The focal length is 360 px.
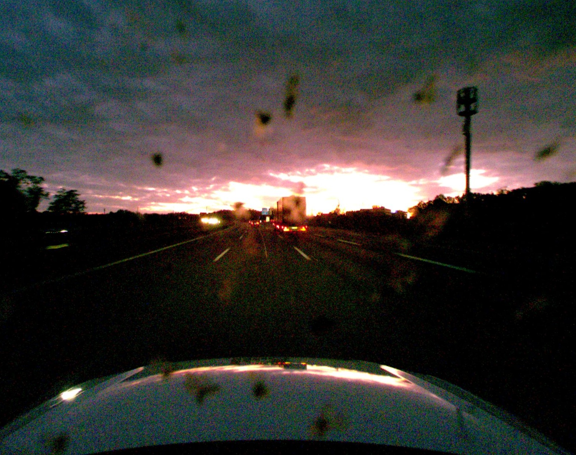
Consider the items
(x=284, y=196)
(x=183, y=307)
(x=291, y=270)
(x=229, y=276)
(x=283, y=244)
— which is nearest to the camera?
(x=183, y=307)

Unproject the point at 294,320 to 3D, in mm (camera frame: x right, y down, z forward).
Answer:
(91, 1375, 5534)

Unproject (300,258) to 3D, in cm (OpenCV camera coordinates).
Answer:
(47, 121, 1430)

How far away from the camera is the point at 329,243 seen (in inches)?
907

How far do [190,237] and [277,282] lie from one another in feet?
87.1

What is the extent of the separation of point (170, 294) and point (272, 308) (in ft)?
8.18

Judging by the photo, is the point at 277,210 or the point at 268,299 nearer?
the point at 268,299

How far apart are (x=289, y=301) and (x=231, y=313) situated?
4.48 feet

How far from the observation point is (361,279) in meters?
9.31

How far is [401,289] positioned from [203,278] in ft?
16.3

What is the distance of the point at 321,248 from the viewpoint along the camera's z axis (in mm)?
19242

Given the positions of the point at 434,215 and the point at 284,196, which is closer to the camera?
the point at 284,196

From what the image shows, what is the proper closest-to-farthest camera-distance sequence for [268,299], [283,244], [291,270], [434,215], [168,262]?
[268,299], [291,270], [168,262], [283,244], [434,215]

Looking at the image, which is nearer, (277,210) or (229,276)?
(229,276)

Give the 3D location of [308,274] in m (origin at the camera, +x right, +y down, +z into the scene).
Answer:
(0.54, 1.29, 10.19)

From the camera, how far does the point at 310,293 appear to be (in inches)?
298

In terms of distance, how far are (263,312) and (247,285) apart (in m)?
2.61

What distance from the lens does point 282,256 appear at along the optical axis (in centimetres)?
1558

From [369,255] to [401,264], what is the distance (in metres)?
2.93

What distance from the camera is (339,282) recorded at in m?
8.80

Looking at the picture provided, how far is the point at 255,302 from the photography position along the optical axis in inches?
268

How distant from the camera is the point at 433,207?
144 ft

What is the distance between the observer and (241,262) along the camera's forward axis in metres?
13.5
